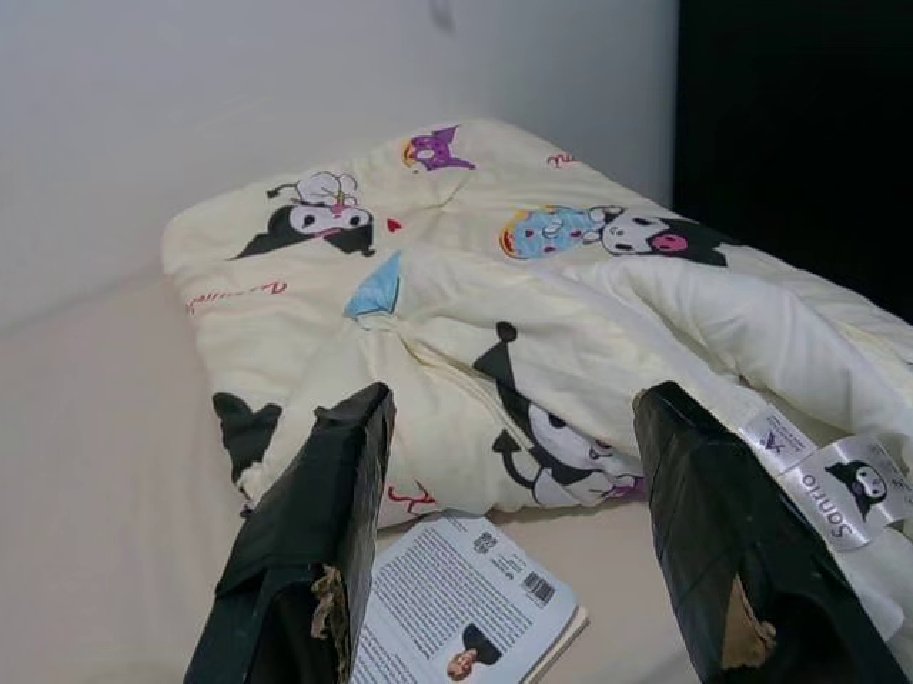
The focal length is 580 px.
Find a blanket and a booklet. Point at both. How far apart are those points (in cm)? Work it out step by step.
Blanket: pixel (461, 267), depth ≈ 50.0 cm
Booklet: pixel (464, 609), depth ≈ 39.8 cm
Gap across the image ≈ 24.8 cm
Depth gap = 50.0 - 39.8 = 10.2 cm
Distance = √(gap across the image² + depth gap²) = √(24.8² + 10.2²) = 26.8 cm
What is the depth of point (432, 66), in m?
0.95
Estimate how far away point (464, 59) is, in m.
0.96
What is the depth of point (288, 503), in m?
0.07
